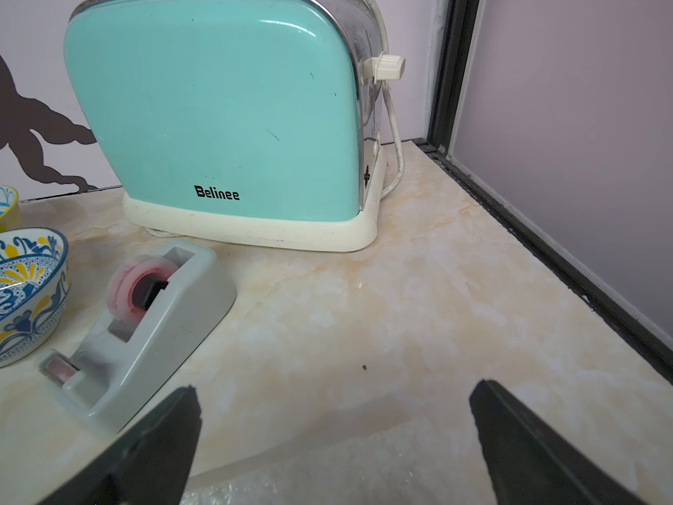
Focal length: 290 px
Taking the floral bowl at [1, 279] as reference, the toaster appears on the right side in the photo.
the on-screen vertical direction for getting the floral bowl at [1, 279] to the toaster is up
